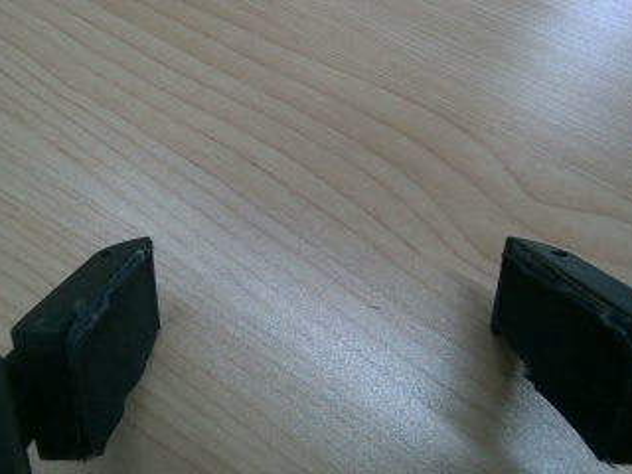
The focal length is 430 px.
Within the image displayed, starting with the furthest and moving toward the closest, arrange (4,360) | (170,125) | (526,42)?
1. (526,42)
2. (170,125)
3. (4,360)

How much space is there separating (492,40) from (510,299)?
111 millimetres

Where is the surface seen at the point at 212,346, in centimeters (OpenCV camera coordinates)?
(-2.4, 2.6, 10.0)

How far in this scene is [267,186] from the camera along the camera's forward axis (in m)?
0.12

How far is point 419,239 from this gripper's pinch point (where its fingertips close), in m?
0.03

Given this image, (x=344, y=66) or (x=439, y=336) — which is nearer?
(x=439, y=336)

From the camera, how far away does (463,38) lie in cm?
15.6

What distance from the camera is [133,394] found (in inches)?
3.67

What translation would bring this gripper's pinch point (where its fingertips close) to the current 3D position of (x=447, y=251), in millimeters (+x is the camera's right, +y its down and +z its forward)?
(33, -3, 2)

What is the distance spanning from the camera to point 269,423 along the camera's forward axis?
93 mm

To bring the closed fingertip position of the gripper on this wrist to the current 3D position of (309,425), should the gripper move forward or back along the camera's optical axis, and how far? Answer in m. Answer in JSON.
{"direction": "back", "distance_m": 0.020}

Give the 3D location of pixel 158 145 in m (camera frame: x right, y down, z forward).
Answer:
(-0.048, -0.028, 0.127)

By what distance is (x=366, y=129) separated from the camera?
13.4cm

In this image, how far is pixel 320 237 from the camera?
11.5cm

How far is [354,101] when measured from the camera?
0.14 metres

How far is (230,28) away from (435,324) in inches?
4.88

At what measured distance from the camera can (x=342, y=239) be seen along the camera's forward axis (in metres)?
0.12

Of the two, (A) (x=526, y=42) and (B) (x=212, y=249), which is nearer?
(B) (x=212, y=249)

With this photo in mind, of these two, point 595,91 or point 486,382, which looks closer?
point 486,382

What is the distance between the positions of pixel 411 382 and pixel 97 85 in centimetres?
13.2

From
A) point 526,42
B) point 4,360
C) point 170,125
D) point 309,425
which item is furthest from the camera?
point 526,42

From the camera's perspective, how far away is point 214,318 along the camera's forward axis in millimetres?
103

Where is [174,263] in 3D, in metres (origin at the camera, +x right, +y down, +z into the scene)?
(-0.037, 0.007, 0.109)

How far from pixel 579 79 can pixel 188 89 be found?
13.0 cm

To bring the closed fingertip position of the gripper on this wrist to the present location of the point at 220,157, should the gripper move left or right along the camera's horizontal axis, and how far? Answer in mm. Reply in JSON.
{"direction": "left", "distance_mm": 30}

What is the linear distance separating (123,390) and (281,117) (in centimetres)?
9.3

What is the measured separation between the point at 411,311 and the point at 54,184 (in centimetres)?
10.5
